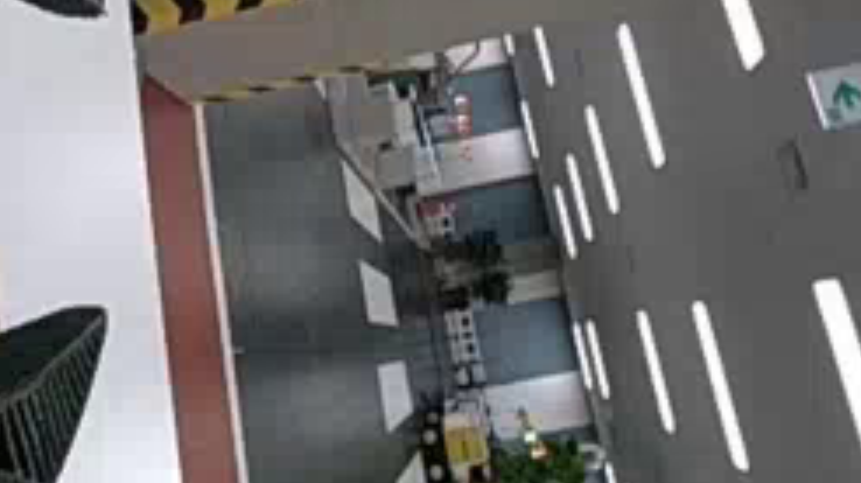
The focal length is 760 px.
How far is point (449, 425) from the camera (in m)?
8.488
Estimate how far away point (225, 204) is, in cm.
352.5
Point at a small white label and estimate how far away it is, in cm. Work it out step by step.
Position in the image: (845, 89)
Edge pixels: (841, 69), (853, 123)
Size in the image = √((853 - 841)² + (123 - 69)²) = 55 px
Real size ≈ 21.7 cm
Depth = focal length × real size / size in the image = 760 × 21.7 / 55 = 299.9 cm
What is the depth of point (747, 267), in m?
4.891
